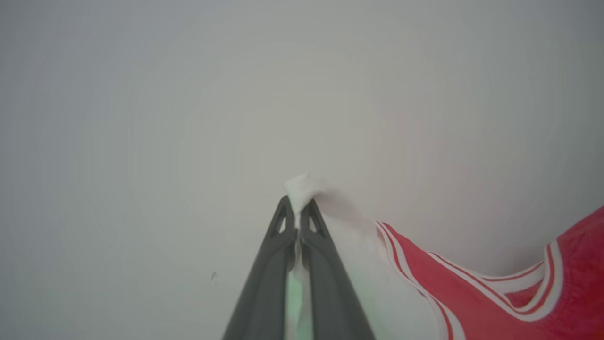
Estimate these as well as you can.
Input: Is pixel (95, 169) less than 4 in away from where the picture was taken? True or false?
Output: False.
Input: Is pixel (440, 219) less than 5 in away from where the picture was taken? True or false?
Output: False.
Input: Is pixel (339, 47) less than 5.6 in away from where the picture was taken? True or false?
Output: False.
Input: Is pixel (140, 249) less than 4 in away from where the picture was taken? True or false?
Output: False.
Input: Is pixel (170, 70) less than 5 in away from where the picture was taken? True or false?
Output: False.
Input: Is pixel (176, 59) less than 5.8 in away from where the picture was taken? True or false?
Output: False.
